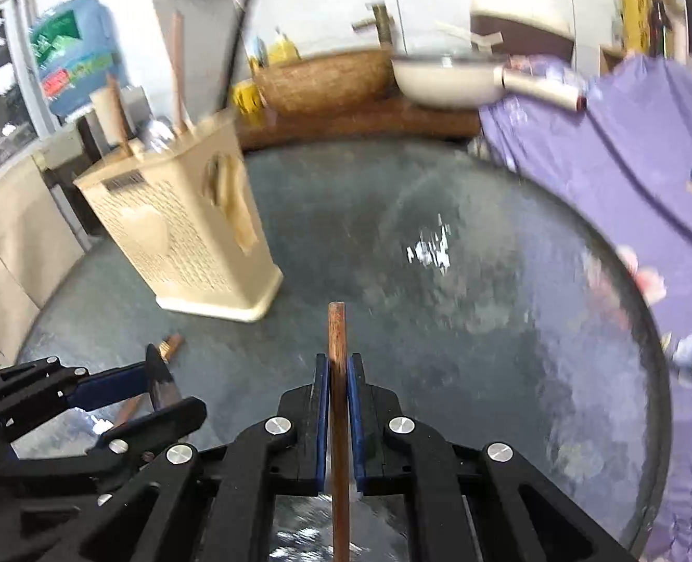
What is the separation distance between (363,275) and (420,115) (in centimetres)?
49.1

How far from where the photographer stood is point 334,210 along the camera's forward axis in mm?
366

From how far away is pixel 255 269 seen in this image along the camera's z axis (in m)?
0.255

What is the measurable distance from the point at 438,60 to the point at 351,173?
1.160 ft

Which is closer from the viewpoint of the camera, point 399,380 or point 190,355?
point 399,380

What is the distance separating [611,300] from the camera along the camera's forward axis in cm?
20.4

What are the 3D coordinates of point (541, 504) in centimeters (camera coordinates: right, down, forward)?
(4.3, 4.8, 4.7)

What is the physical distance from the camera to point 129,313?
0.296 meters

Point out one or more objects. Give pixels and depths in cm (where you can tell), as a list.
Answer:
- wooden chopstick (337,340): 13.0 cm
- glass worktop (466,268)

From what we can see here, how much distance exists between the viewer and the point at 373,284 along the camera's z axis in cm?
26.9

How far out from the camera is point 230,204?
0.215 metres

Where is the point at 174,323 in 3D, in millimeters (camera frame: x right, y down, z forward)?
(-163, 40, 273)

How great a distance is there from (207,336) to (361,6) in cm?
108.0

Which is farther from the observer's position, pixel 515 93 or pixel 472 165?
pixel 515 93

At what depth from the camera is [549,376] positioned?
17.9cm

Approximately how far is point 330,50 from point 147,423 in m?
1.169

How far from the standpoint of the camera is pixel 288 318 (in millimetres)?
256

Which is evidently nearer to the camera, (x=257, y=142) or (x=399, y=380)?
(x=399, y=380)
